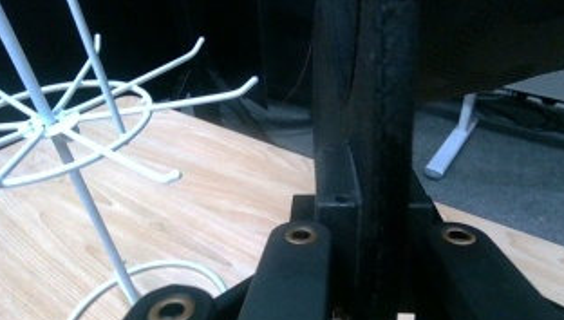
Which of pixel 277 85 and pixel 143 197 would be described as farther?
pixel 277 85

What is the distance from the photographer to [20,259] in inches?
16.11

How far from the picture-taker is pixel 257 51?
1.632 meters

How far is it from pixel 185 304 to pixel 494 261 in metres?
0.051

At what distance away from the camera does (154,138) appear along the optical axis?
586 millimetres

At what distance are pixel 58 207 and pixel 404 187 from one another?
0.497 meters

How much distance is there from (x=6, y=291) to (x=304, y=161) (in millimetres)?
333

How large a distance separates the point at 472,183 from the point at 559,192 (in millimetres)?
299

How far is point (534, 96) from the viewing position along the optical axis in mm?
1826

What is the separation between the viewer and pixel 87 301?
1.177 feet

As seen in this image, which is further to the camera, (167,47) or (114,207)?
(167,47)

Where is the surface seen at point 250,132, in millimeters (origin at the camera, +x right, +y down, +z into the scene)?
(-125, -112, 1636)

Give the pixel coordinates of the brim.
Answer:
[378, 122]

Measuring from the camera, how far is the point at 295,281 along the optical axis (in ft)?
0.202

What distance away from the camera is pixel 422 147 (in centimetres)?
158.3

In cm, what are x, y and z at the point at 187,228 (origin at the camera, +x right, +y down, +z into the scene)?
(-10.0, 7.3, 43.0)

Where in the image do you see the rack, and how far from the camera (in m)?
[51, 125], 0.207 m

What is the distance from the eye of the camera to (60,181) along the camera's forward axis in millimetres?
511

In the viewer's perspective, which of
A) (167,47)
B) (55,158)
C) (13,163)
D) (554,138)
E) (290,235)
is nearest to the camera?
(290,235)
